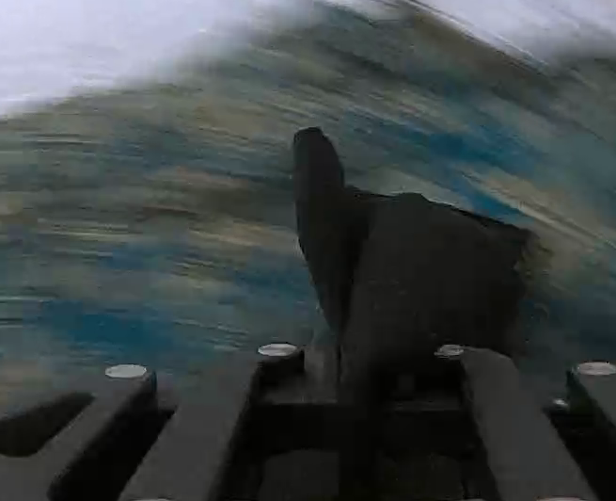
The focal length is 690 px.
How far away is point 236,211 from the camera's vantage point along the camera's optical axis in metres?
0.38

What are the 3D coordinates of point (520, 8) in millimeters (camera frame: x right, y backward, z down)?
(189, -580, -213)

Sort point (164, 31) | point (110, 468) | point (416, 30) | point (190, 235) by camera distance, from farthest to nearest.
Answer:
point (164, 31)
point (416, 30)
point (190, 235)
point (110, 468)

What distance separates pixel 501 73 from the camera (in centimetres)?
43.5

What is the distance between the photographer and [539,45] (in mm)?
449

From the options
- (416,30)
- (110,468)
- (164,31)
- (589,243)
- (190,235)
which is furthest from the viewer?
(164,31)

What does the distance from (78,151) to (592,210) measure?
324 millimetres

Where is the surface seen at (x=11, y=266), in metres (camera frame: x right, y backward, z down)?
(-0.159, -0.357, 0.013)

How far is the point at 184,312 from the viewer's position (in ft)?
1.04

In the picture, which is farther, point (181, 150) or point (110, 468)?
point (181, 150)

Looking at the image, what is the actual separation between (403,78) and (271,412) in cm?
40.2

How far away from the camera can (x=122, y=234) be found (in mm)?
370

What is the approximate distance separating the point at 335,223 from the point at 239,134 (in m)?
0.27

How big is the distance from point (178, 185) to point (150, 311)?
0.343 ft

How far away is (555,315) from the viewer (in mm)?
279

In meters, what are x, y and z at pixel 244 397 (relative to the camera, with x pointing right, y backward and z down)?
(-0.008, -0.086, 0.018)

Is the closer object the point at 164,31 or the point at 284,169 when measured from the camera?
the point at 284,169

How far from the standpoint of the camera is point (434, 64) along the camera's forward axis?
0.46 metres

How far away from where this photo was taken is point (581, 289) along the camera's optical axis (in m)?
0.29

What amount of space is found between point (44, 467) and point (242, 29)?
57.2 centimetres

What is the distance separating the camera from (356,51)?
1.653ft

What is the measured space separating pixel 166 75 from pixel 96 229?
206 mm

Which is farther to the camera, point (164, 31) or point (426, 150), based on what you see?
point (164, 31)
